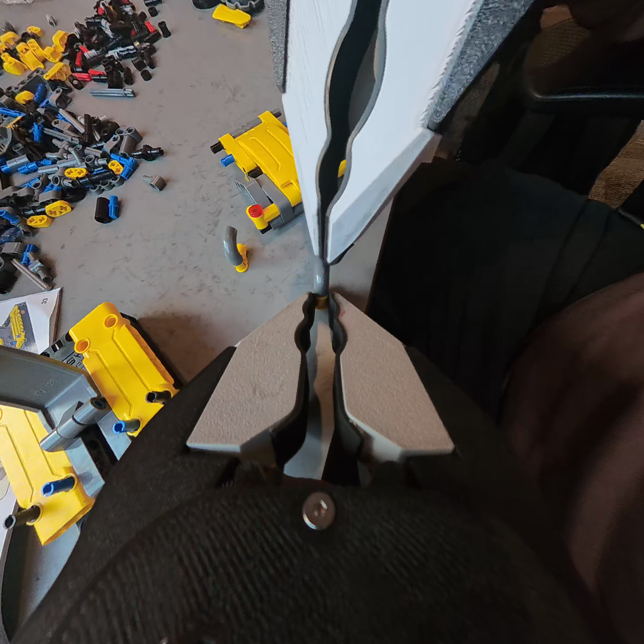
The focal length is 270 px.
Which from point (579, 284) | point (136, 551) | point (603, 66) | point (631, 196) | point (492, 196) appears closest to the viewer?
point (136, 551)

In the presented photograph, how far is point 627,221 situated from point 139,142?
41.4cm

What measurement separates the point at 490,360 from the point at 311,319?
175mm

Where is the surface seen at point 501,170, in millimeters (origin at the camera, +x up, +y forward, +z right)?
(151, 269, 179)

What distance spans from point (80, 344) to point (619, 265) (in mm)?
376

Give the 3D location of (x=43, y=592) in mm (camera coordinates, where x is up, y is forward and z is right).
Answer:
(-128, 127, -131)

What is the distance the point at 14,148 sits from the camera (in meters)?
0.210

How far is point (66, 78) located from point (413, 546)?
1.324ft

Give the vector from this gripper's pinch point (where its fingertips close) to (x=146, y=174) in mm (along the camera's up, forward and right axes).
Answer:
(93, 46, -129)

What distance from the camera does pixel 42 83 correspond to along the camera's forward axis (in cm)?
24.0

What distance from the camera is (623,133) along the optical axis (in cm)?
53.3

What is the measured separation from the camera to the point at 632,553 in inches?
4.44

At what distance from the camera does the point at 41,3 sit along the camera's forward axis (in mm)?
283

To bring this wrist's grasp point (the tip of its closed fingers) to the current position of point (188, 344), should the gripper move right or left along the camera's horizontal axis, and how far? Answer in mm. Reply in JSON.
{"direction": "left", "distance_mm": 77}

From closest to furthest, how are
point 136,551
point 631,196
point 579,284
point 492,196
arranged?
point 136,551
point 579,284
point 492,196
point 631,196

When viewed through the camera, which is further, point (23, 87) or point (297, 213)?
point (23, 87)

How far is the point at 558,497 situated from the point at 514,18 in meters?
0.199

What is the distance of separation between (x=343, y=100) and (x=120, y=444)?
0.532 feet

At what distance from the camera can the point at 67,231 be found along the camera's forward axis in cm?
19.1

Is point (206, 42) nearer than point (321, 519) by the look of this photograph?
No

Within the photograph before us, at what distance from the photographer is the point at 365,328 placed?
10.5 centimetres

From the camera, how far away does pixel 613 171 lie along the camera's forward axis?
84.4 cm

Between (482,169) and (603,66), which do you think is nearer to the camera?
(603,66)

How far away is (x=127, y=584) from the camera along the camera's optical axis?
1.63 inches

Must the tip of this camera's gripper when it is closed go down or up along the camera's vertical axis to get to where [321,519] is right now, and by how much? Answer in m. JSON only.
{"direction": "down", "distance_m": 0.054}

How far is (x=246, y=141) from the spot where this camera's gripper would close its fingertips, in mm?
110

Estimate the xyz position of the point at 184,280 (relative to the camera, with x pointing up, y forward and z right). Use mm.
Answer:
(26, 169, -86)
